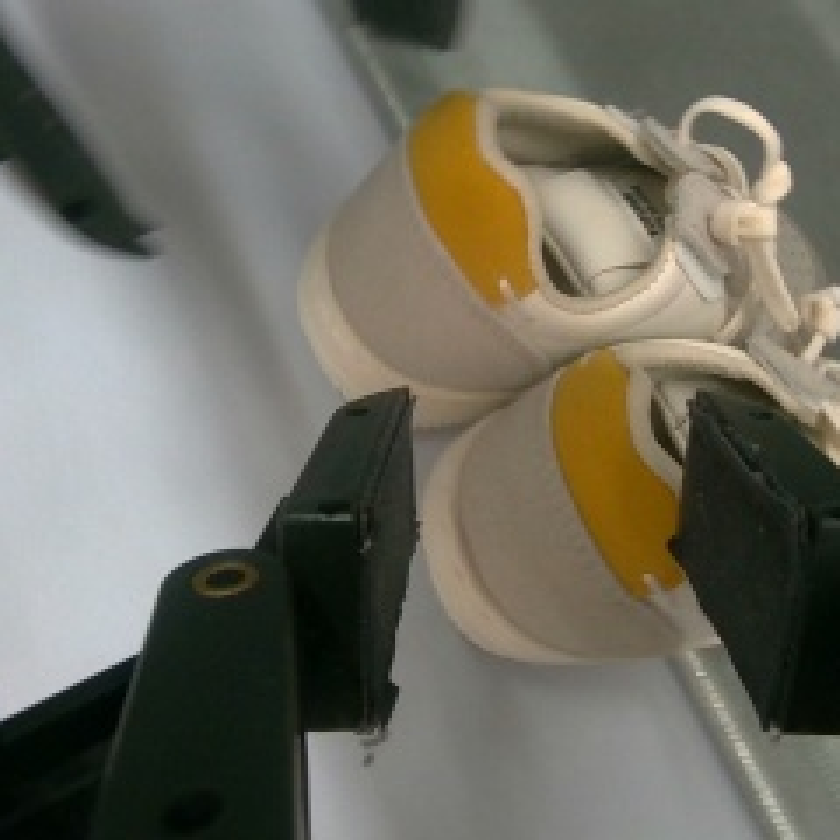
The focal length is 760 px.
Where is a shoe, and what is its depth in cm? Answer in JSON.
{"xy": [530, 197], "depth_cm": 13.7}
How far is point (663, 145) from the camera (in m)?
0.167
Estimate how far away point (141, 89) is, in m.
0.219
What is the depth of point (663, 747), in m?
0.195
